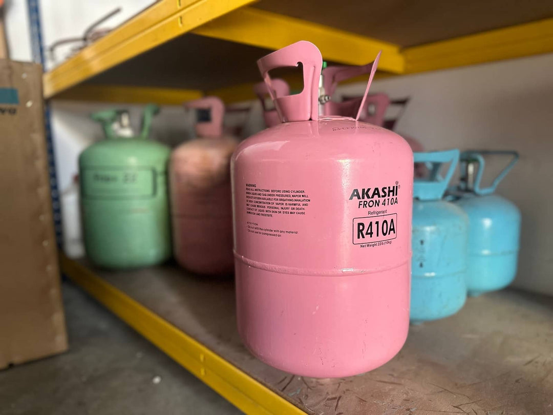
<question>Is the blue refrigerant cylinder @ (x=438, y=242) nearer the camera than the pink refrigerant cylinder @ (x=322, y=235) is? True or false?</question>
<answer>False.</answer>
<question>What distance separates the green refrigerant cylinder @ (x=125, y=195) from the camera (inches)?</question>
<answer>52.8 in.</answer>
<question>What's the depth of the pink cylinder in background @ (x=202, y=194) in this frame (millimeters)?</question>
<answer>1216 mm.</answer>
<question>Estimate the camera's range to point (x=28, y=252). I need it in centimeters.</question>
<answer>118.1 cm.</answer>
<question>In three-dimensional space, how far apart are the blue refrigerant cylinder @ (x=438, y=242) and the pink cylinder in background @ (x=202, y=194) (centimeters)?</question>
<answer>53.6 cm.</answer>
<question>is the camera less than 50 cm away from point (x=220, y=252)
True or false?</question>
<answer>False.</answer>
